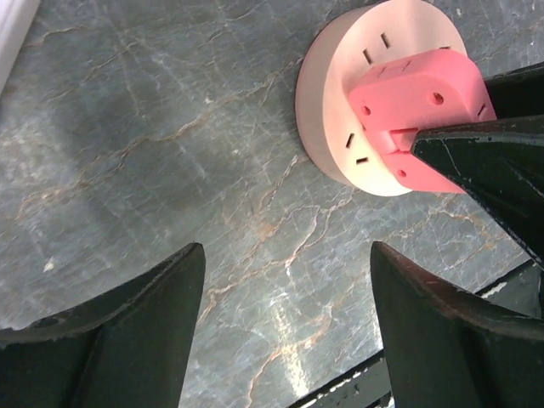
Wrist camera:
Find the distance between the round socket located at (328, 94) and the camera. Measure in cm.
17.1
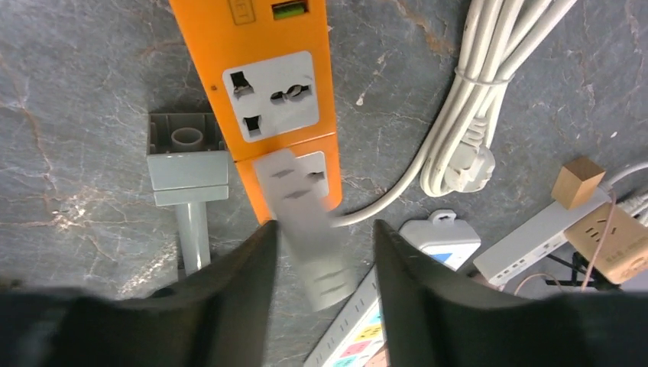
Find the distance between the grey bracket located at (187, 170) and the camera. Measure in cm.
13.8
